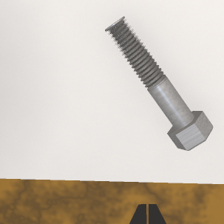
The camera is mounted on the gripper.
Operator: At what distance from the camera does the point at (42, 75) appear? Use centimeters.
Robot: 20.0 centimeters
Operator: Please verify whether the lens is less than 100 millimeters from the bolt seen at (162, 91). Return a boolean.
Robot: false
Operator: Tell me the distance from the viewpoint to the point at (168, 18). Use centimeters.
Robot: 17.9 centimeters
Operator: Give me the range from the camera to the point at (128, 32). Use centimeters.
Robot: 17.3 centimeters
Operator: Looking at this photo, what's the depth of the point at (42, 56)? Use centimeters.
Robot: 19.7 centimeters
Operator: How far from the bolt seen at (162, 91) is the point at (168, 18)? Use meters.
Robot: 0.037 meters
